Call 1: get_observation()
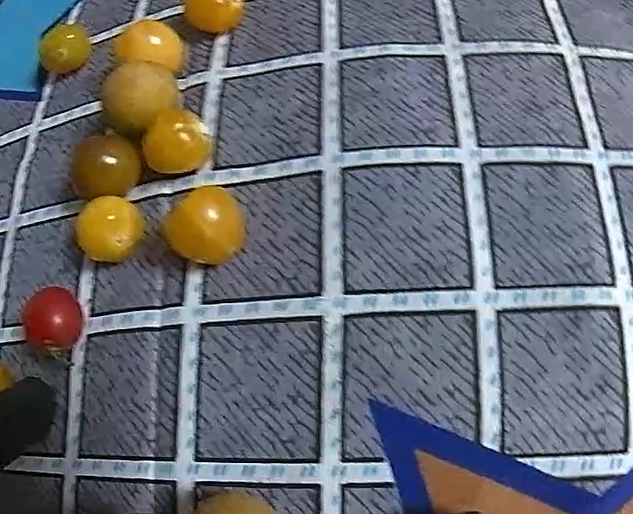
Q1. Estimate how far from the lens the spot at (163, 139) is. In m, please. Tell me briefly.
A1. Looks like 0.15 m.

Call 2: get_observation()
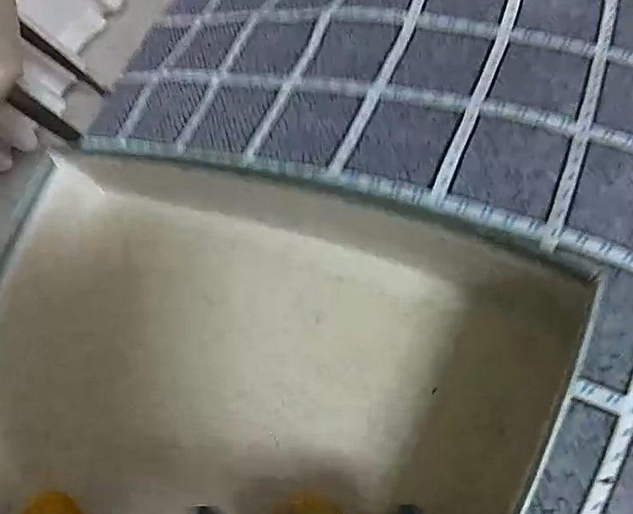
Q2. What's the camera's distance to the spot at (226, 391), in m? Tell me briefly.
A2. Maybe 0.16 m.

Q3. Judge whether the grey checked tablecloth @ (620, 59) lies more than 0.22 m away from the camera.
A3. No

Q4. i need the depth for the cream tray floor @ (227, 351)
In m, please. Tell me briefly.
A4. Roughly 0.17 m from the viewpoint.

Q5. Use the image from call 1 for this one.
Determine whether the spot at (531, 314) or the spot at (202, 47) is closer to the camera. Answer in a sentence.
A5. The spot at (531, 314) is closest.

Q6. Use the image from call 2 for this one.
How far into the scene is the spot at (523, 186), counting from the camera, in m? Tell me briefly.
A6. Roughly 0.16 m from the viewpoint.

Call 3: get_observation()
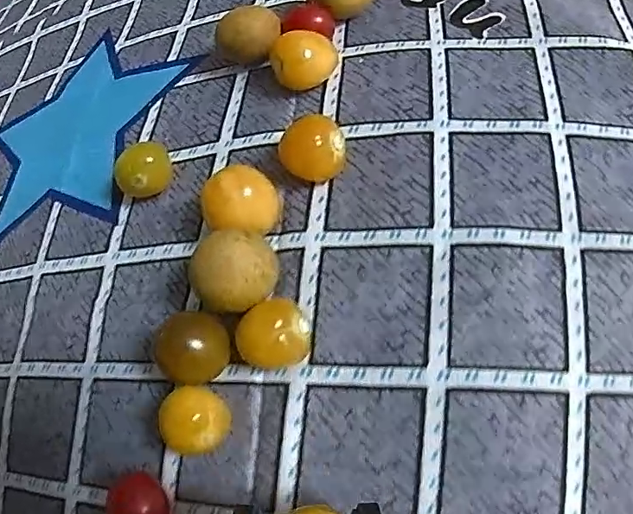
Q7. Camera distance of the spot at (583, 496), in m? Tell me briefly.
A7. Around 0.11 m.

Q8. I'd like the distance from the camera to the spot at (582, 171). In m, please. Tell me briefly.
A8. Around 0.15 m.

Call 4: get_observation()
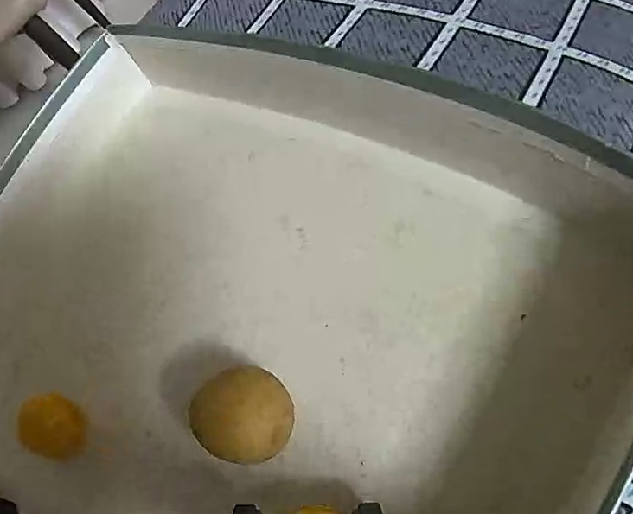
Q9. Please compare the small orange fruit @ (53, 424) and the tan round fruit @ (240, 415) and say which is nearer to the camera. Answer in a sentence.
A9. The tan round fruit is closest.

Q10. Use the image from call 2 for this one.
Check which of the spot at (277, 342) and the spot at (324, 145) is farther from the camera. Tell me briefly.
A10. Farther: the spot at (324, 145)

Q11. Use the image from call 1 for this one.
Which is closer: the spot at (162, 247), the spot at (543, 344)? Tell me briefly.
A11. The spot at (543, 344), I think.

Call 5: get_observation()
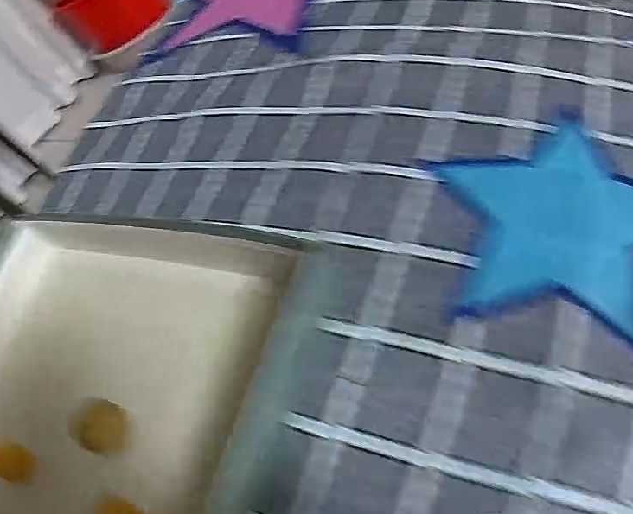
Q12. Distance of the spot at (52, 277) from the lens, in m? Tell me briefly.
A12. Somewhere near 0.30 m.

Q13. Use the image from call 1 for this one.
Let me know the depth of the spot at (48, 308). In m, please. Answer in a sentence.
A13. That's 0.14 m.

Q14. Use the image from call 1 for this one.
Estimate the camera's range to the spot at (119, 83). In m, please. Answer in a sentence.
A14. I'd say 0.15 m.

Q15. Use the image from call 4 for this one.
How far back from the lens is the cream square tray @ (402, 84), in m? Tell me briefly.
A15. 0.14 m, roughly.

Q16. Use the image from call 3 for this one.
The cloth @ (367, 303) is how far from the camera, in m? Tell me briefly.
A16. About 0.15 m from the camera.

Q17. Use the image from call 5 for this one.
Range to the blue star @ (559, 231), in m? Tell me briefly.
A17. 0.21 m.

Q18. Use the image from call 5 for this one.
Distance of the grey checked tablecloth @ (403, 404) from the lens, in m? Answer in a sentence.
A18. The grey checked tablecloth @ (403, 404) sits about 0.19 m away.

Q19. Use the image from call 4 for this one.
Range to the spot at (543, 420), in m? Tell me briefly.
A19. Maybe 0.12 m.

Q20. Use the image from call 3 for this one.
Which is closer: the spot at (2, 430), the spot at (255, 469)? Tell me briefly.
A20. The spot at (255, 469).

